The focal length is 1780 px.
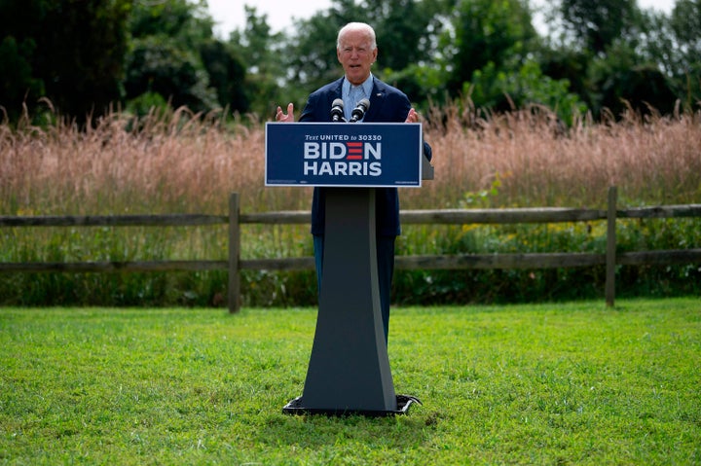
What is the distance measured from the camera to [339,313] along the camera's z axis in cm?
929

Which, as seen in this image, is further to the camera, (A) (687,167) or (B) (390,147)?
(A) (687,167)

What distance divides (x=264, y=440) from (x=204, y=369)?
353cm

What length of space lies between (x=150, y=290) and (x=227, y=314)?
8.57 ft

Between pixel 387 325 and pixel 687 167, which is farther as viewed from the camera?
pixel 687 167

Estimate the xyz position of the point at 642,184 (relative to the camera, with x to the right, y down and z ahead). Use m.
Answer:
(3.59, -0.60, 21.91)

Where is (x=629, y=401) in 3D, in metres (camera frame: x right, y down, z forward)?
(1.59, 0.96, 10.12)

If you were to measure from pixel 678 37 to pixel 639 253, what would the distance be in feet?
200

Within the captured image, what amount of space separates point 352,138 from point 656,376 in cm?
358

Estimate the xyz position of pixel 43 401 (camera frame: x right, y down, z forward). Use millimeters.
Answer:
(-1737, 953, 10052)

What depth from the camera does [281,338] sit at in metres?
15.1

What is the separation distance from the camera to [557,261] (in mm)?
19067

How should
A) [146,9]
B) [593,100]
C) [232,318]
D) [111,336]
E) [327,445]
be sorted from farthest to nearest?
[146,9], [593,100], [232,318], [111,336], [327,445]

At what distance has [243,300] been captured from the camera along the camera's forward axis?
2090 centimetres

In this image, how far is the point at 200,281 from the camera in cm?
2093

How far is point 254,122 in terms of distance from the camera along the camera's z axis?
2379cm

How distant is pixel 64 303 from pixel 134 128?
3.77m

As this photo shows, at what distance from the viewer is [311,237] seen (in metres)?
21.4

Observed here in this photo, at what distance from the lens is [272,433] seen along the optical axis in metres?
8.80

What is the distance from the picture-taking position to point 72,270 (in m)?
19.3

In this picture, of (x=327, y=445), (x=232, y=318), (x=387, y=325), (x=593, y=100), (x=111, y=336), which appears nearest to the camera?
(x=327, y=445)

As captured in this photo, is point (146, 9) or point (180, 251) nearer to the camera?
point (180, 251)

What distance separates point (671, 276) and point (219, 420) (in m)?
12.6
